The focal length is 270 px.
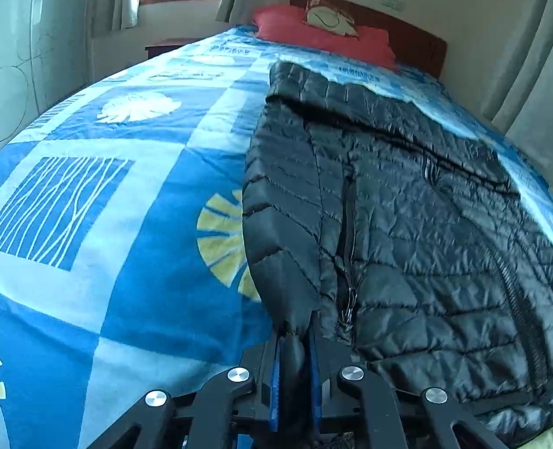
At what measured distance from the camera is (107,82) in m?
0.448

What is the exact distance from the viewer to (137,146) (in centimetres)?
27.5

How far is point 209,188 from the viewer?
0.792 feet

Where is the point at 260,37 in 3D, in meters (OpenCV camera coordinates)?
(-0.107, -1.021, 1.201)

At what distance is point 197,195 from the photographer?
233 millimetres

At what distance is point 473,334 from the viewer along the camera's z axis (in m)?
0.139

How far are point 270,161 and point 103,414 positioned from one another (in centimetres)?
23.3

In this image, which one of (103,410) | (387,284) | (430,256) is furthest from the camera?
(430,256)

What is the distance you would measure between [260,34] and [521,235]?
1472mm

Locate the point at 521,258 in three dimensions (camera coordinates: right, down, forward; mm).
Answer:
(341, 36, 257)

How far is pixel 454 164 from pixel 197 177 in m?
0.396

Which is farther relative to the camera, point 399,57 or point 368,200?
point 399,57

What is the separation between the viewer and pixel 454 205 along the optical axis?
0.933ft

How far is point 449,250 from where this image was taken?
0.202 m

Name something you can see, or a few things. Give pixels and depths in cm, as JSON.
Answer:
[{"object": "pillow", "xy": [323, 33], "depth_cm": 119.2}, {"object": "bed", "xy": [73, 224], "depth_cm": 18.4}]

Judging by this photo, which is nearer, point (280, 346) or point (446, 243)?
point (280, 346)

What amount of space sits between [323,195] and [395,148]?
0.667 feet

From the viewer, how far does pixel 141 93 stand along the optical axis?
0.396 metres
